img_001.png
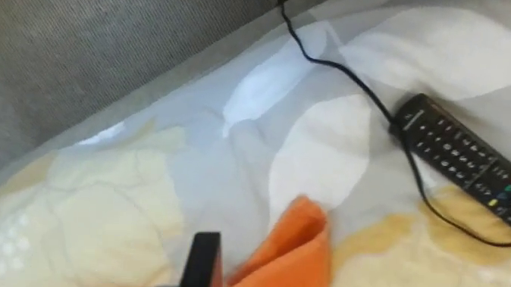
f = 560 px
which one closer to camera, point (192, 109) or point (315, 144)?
point (315, 144)
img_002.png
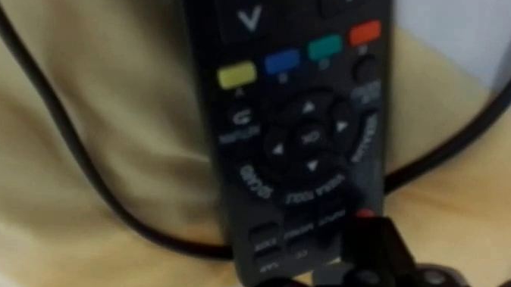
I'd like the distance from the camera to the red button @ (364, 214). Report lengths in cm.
15.1 centimetres
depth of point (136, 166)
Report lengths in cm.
13.9 centimetres
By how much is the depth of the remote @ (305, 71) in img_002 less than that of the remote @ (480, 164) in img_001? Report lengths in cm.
42.3 centimetres
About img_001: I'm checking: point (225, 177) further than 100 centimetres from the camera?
nope
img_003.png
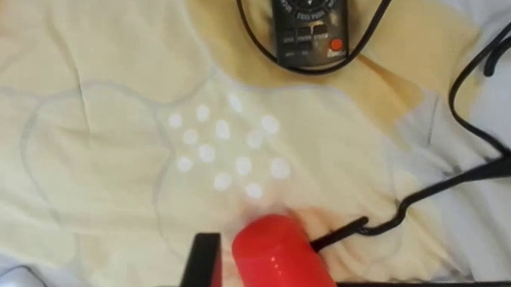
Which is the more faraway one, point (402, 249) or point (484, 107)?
point (402, 249)
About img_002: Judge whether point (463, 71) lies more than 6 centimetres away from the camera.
yep
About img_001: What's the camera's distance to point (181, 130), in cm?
62.6 centimetres
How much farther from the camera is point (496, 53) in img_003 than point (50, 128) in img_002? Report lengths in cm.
24.7 centimetres
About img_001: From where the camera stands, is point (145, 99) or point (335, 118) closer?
point (335, 118)
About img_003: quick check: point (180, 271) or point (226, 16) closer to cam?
point (226, 16)
